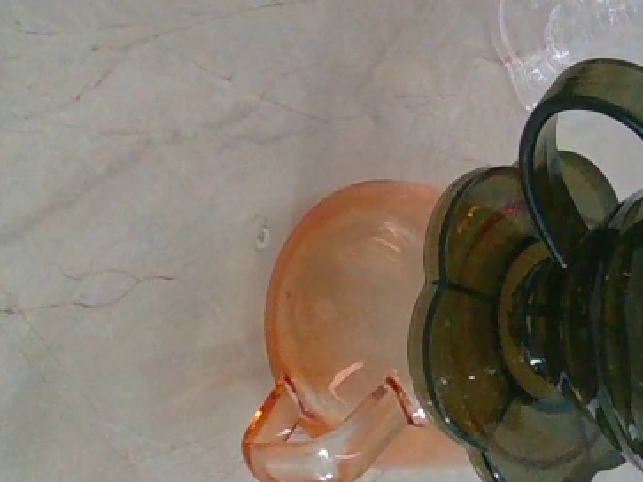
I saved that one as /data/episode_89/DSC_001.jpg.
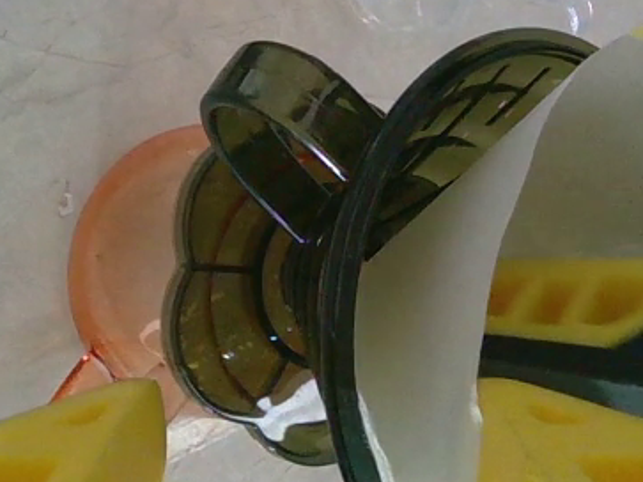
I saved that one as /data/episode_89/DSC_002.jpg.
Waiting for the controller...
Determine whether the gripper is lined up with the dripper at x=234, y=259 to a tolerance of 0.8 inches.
No.
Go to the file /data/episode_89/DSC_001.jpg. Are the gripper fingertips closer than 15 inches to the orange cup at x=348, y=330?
Yes.
